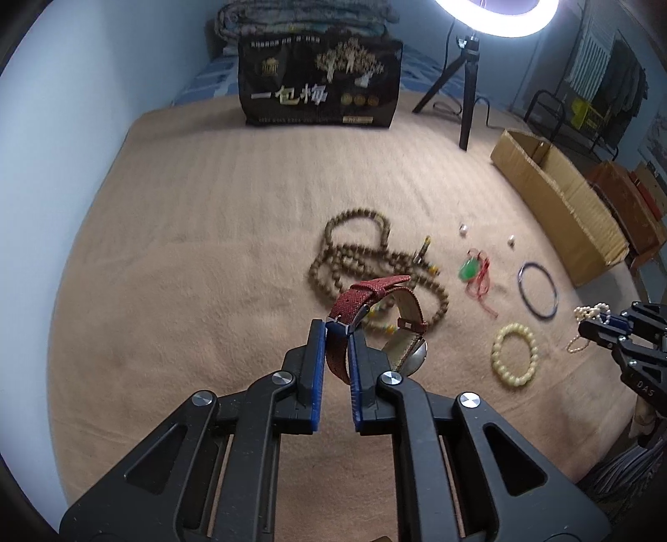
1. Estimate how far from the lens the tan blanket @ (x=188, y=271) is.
Somewhere near 8.1 inches.
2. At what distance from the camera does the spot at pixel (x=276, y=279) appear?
It's about 8.3 inches away.
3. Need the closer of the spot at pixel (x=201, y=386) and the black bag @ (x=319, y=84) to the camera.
It's the spot at pixel (x=201, y=386).
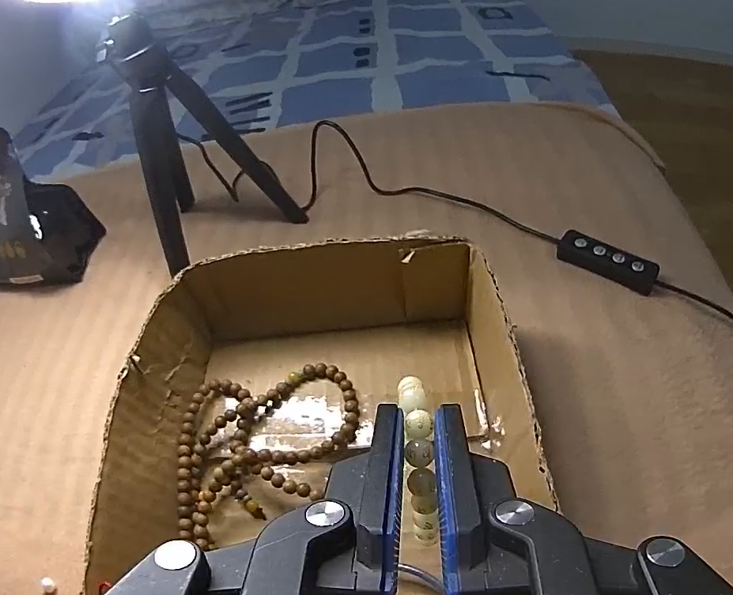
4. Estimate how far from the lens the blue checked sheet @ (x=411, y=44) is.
Somewhere near 25.7 inches.
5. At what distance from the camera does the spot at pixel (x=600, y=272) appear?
It's about 11.4 inches away.
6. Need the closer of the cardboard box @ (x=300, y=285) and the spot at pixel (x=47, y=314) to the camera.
It's the cardboard box @ (x=300, y=285).
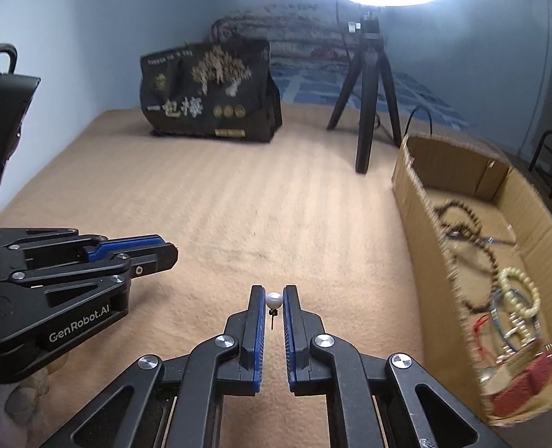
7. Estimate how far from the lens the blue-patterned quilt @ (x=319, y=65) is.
Somewhere near 35.0 inches.
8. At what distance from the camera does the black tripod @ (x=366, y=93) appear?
It's about 10.2 inches away.
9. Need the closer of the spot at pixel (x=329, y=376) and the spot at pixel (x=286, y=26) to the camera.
It's the spot at pixel (x=329, y=376).
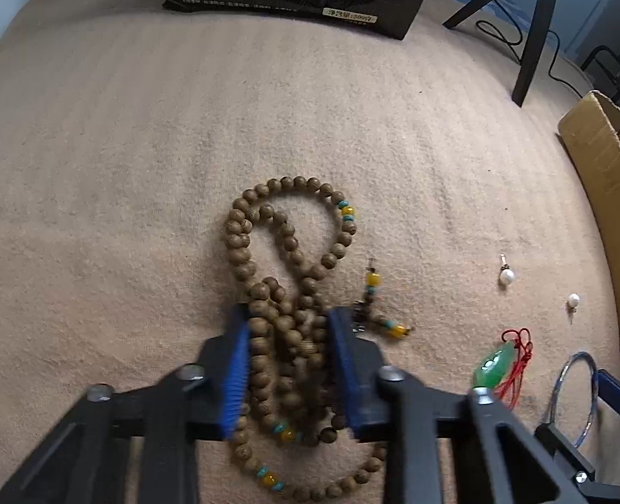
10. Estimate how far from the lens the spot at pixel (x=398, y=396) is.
Somewhere near 2.8 inches.
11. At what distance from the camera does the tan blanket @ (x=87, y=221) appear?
It's about 4.7 inches away.
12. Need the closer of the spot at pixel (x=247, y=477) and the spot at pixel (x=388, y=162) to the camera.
It's the spot at pixel (x=247, y=477).
